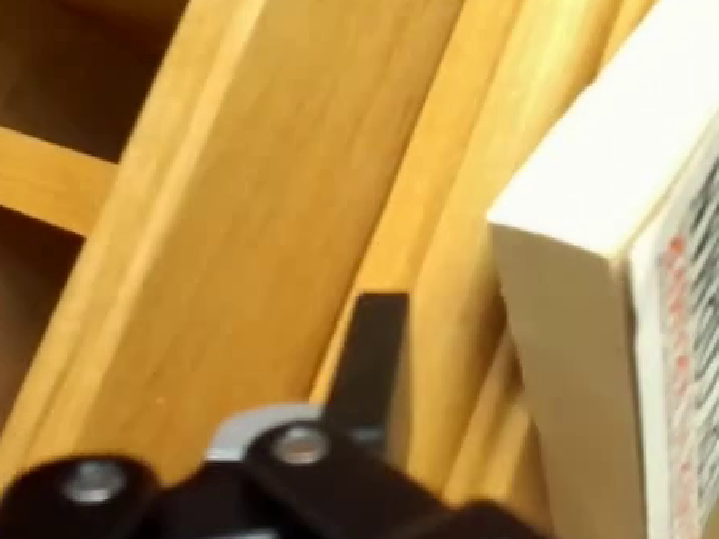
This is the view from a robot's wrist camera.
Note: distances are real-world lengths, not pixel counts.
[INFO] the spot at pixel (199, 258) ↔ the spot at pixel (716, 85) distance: 8.4 cm.
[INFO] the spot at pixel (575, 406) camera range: 18.0 cm.
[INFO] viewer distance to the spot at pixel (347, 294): 20.7 cm.
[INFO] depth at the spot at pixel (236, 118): 18.7 cm.
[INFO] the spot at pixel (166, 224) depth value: 18.4 cm.
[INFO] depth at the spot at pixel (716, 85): 16.8 cm.
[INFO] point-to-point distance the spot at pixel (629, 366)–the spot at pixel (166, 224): 7.4 cm.
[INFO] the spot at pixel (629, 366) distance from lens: 16.7 cm.
